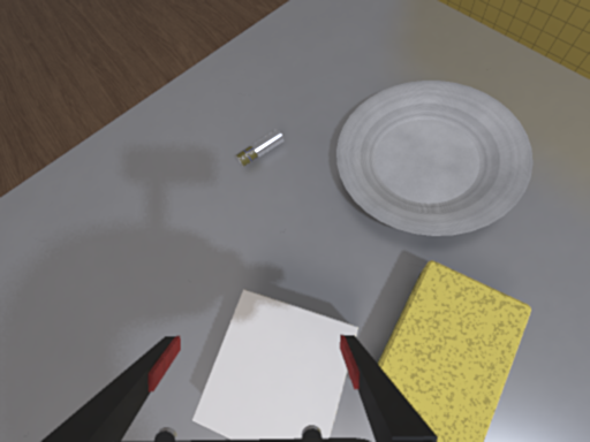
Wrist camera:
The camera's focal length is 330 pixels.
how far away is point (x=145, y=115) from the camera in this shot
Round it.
15 in
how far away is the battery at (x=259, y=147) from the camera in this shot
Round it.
13 in
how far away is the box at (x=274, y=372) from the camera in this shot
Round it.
8 in
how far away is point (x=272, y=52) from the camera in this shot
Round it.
16 in
